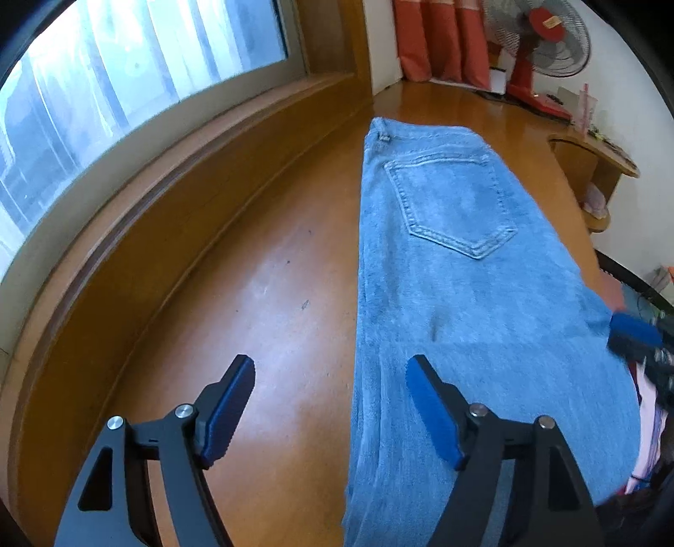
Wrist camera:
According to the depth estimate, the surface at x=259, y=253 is 0.22 m from the camera.
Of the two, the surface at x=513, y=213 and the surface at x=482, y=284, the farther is the surface at x=513, y=213.
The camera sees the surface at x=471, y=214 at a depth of 0.18 m.
